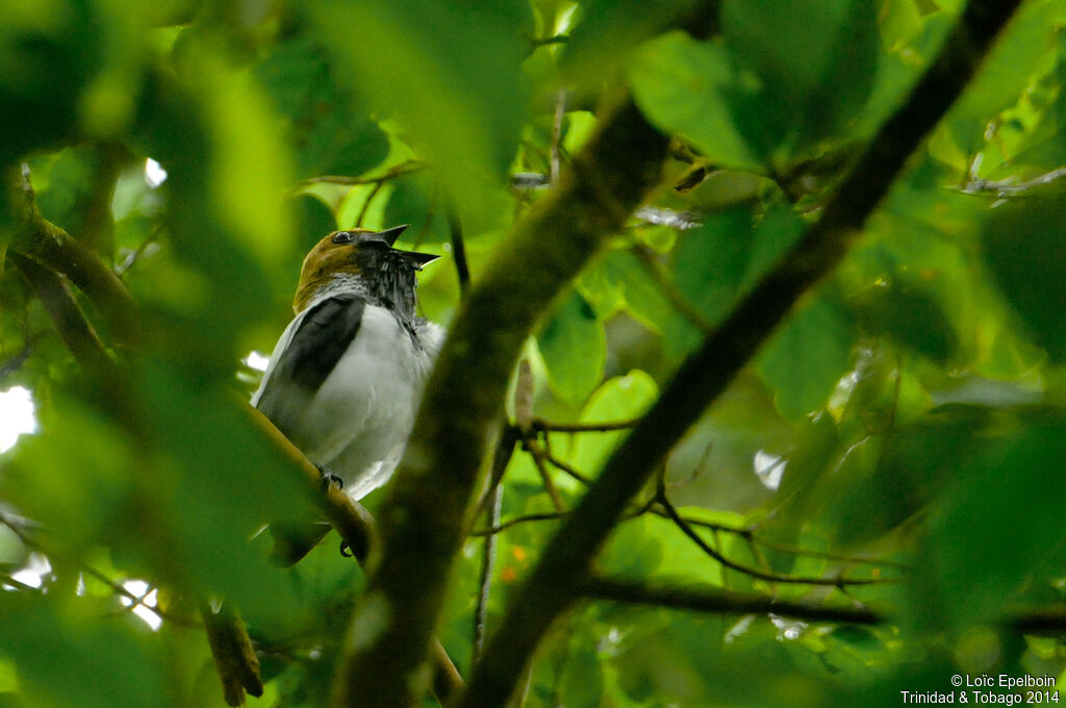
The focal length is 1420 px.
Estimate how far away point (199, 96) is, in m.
0.320
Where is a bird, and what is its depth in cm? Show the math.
Location: (352, 357)
Edges: (344, 489), (369, 229)
Span in the image = √((369 - 344)² + (489 - 229)²) = 261 px
True span ≈ 13.5 cm
Distance from the camera = focal length × true span / span in the image = 1420 × 13.5 / 261 = 73.4 cm
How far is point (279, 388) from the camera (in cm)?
72.0
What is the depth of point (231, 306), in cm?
31.7
